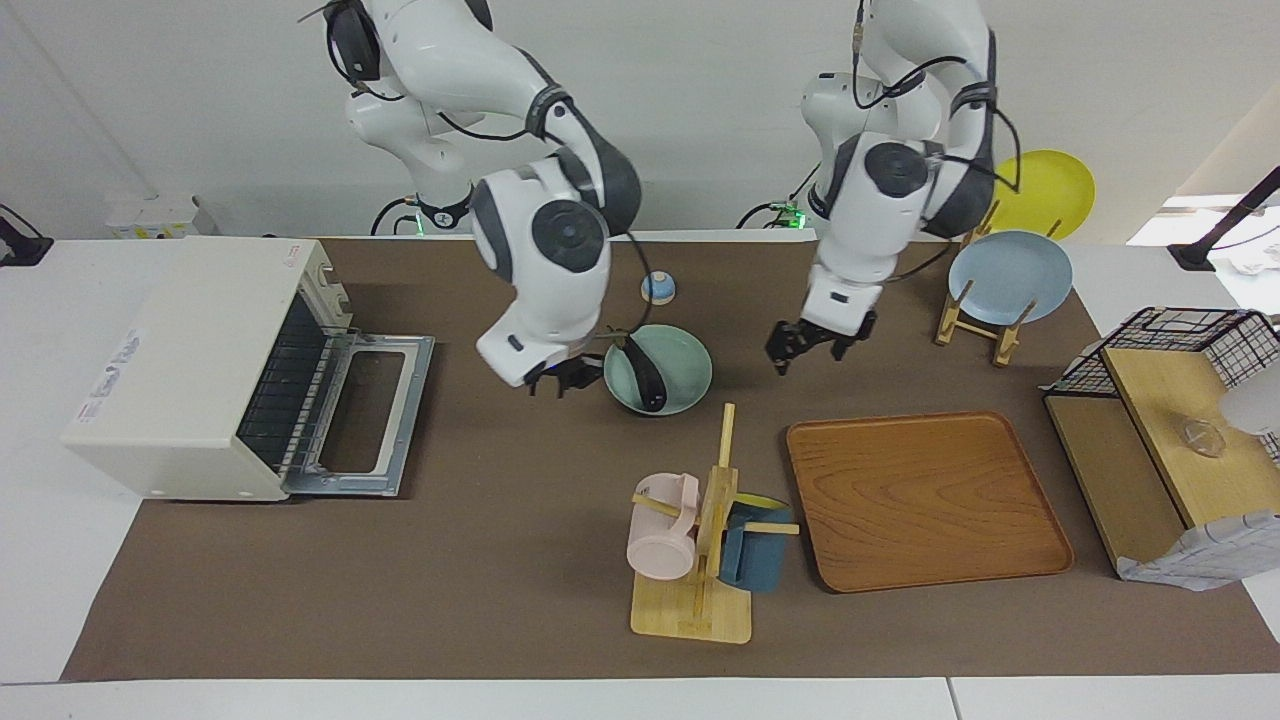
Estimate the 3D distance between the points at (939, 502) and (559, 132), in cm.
75.3
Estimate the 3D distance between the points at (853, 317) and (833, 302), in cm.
2.8
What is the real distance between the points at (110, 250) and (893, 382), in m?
1.49
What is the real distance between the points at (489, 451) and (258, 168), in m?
1.39
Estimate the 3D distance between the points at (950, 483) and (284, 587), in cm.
97.6
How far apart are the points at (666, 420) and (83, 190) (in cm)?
196.7
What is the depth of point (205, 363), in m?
0.81
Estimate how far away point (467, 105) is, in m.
0.70
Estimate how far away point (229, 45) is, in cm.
150.0
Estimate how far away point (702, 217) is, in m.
2.02
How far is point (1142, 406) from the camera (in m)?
0.85
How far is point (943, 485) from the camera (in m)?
0.94
